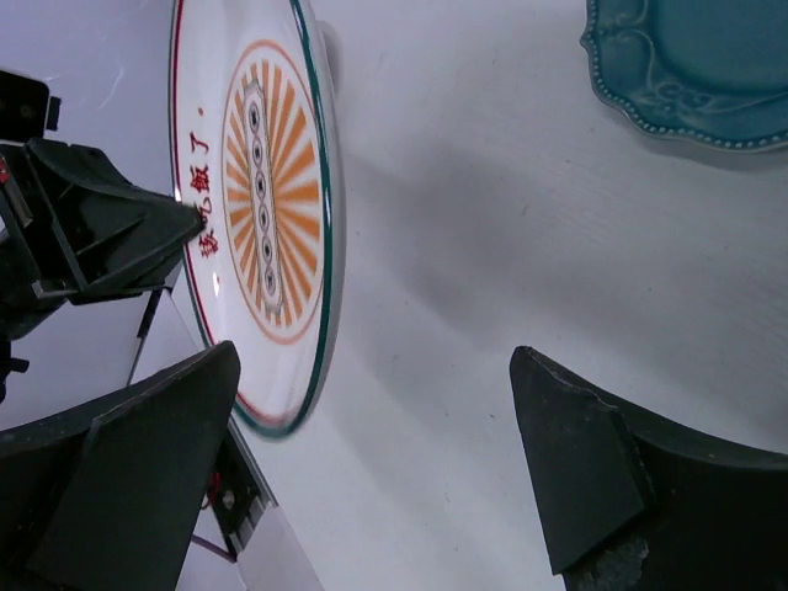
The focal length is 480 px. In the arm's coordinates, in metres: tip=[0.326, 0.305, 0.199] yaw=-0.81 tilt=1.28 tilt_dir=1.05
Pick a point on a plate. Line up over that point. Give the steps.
Plate: at (253, 128)
Spot straight below the gripper: (600, 394)
Offset right in the image ≈ -0.058 m
Offset up in the image ≈ 0.100 m
Image right, in the arm's axes = (cos(yaw), sin(yaw)) = (cos(-0.81), sin(-0.81)) = (0.689, -0.724)
Image up, in the arm's axes = (-sin(yaw), cos(yaw)) = (0.724, 0.689)
Move = offset right × image right + offset up × image up = -0.058 × (0.689, -0.724) + 0.100 × (0.724, 0.689) = (0.032, 0.111) m
Goal = tip + move = (0.326, 0.305) + (0.032, 0.111) = (0.358, 0.416) m
Length of the move = √(0.032² + 0.111²) = 0.116 m
Already lined up (within 0.02 m)? 0.116 ≥ 0.02, so no
